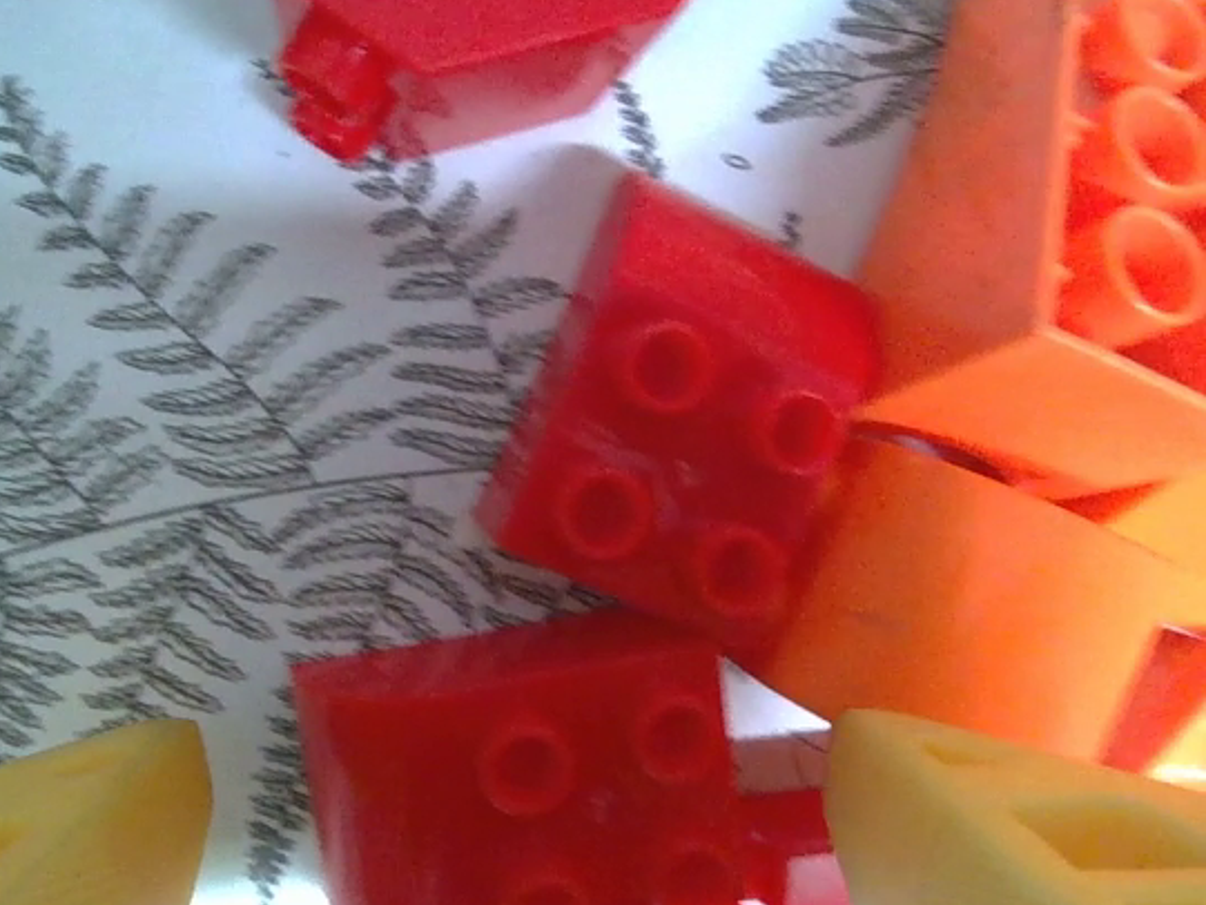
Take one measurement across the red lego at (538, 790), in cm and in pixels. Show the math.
Actual size ≈ 4.7 cm
Edge pixels: (318, 830), (730, 756)
Apparent size = sqrt((730 - 318)^2 + (830 - 756)^2) = 419 px
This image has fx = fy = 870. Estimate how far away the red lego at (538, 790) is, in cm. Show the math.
Distance from the camera = focal length * actual size / apparent size = 870 * 4.7 / 419 = 9.8 cm
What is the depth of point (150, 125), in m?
0.100
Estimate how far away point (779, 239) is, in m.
0.114
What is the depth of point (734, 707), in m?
0.116
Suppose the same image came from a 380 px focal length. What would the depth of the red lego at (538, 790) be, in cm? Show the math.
Distance from the camera = focal length * actual size / apparent size = 380 * 4.7 / 419 = 4.3 cm
